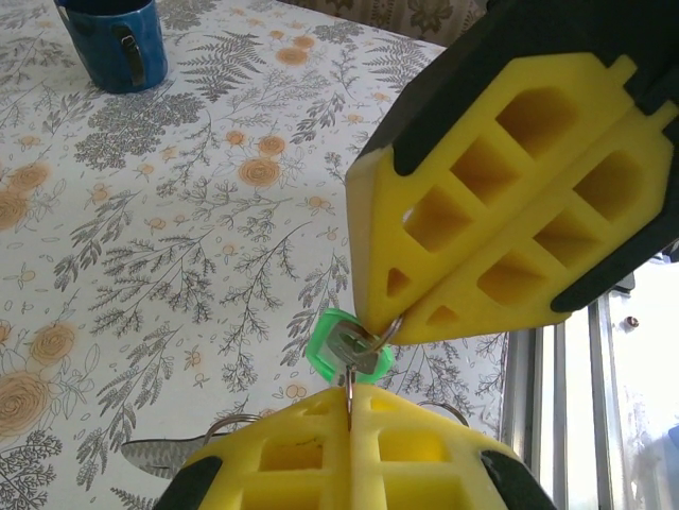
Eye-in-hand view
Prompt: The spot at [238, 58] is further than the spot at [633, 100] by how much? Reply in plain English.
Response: Looks like 44.7 centimetres.

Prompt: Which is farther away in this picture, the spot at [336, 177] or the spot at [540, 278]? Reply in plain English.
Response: Looks like the spot at [336, 177].

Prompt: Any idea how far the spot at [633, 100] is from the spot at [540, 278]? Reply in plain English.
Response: Straight line: 3.4 centimetres.

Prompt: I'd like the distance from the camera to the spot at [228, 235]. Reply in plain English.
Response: 35.5 centimetres, roughly.

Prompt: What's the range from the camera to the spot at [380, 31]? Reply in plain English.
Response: Close to 59.8 centimetres.

